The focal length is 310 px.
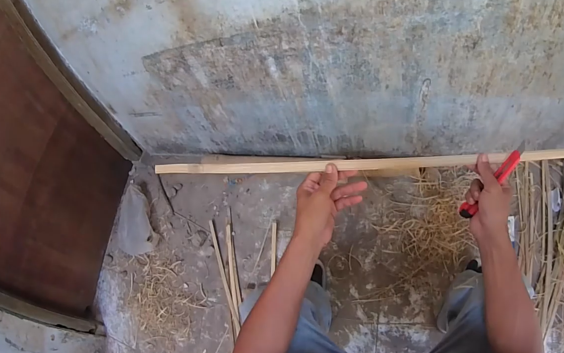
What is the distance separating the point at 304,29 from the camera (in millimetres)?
674

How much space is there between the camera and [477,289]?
41.0 centimetres

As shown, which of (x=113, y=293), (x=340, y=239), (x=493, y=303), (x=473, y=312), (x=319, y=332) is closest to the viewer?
(x=493, y=303)

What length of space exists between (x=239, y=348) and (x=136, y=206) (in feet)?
3.150

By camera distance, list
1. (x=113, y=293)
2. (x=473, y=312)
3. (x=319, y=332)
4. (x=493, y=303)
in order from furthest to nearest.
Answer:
1. (x=113, y=293)
2. (x=319, y=332)
3. (x=473, y=312)
4. (x=493, y=303)

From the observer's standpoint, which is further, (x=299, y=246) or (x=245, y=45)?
(x=245, y=45)

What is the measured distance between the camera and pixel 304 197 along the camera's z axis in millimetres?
472

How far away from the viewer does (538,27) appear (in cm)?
46.7

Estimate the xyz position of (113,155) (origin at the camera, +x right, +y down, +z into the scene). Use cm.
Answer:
(-78.7, -7.5, 126.2)

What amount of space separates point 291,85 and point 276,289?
23.64 inches

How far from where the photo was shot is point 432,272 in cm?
83.6

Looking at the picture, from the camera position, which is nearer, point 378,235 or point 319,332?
point 319,332

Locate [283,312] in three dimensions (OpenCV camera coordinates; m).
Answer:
(-0.004, 0.201, 0.422)

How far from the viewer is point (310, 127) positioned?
1.016 m

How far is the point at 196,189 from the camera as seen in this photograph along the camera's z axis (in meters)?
1.242

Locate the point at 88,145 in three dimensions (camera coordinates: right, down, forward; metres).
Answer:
(-0.839, -0.103, 1.121)

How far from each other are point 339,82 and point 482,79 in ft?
1.322

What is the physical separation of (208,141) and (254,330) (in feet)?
2.933

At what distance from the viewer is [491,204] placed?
366 millimetres

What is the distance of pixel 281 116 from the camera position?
987 mm

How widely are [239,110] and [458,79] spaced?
2.234 feet

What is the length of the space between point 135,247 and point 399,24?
48.39 inches
